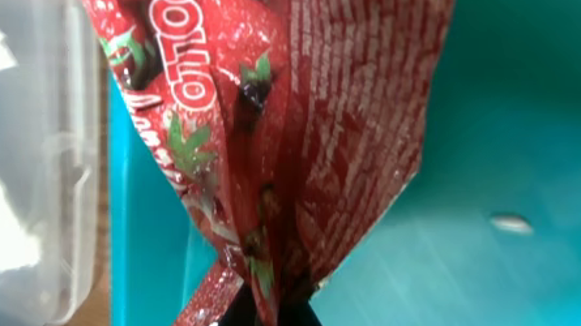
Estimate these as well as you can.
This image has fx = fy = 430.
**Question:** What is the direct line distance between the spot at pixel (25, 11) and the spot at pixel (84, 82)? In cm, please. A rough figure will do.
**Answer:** About 2 centimeters

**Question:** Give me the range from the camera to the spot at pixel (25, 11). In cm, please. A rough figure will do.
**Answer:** About 10 centimeters

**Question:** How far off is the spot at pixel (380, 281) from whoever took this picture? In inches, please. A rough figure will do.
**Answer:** About 4 inches

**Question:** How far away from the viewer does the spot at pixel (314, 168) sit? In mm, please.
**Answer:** About 75 millimeters

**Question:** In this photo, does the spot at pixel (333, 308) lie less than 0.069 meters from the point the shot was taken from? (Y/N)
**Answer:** N

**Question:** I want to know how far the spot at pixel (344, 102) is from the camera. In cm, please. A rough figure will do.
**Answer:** About 7 centimeters

